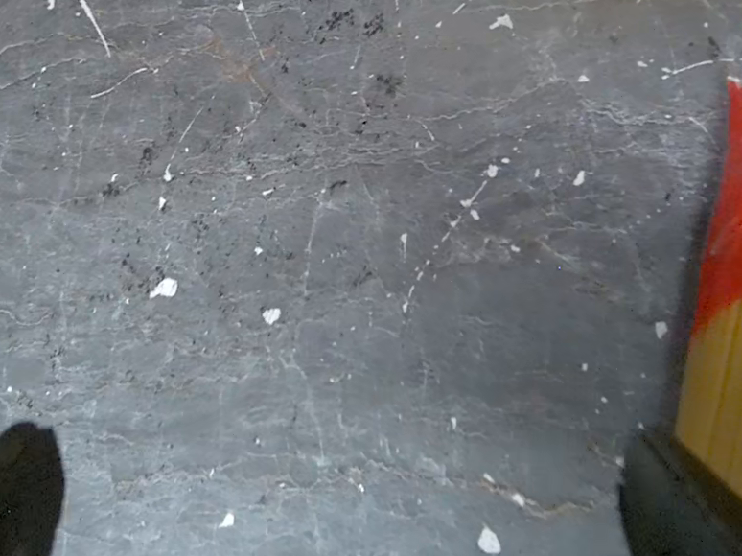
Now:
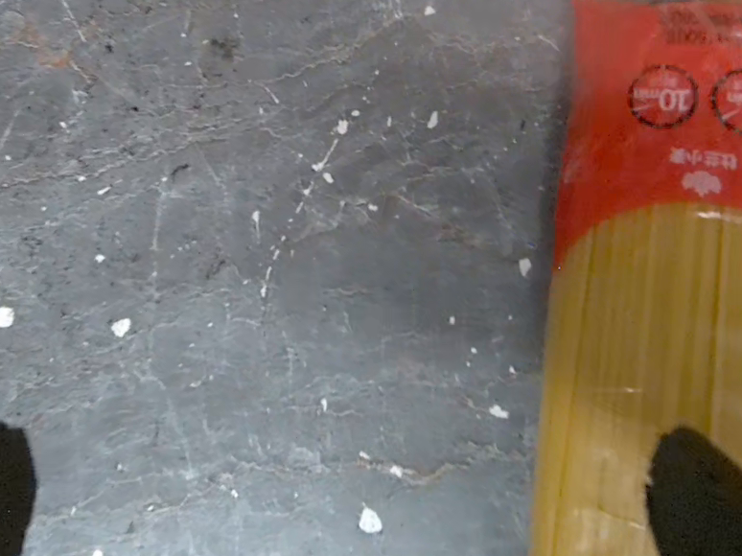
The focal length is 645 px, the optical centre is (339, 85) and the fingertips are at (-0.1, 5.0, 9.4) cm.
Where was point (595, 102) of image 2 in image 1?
out of view
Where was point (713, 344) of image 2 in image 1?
out of view
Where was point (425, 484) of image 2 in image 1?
[546, 517]
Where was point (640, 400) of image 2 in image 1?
out of view
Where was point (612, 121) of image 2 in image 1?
out of view
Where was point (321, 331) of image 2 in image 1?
[456, 353]
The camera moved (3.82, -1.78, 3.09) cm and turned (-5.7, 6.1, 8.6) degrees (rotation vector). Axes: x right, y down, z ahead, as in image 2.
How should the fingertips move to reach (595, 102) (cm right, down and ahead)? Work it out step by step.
In image 1: out of view, so can't triangulate
Depth by eye: about 22.9 cm
Right of the camera = (x - centre x) * depth / focal length = (595 - 339) * 22.9 / 645 = 9.1 cm
Down from the camera = (y - centre y) * depth / focal length = (102 - 85) * 22.9 / 645 = 0.6 cm
Offset = (right, down, depth) - fingertips = (9.1, 0.6, 22.9) - (-0.1, 5.0, 9.4) = (9.2, -4.4, 13.5) cm
If I closed now, would that point be between the fingertips? no
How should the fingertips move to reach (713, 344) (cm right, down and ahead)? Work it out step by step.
In image 1: out of view, so can't triangulate
Depth by eye: about 19.0 cm
Right of the camera: about 11.1 cm
Down from the camera: about 7.2 cm
Offset = (right, down, depth) - fingertips = (11.1, 7.2, 19.0) - (-0.1, 5.0, 9.4) = (11.2, 2.2, 9.6) cm
If I closed now, would that point be between the fingertips? no
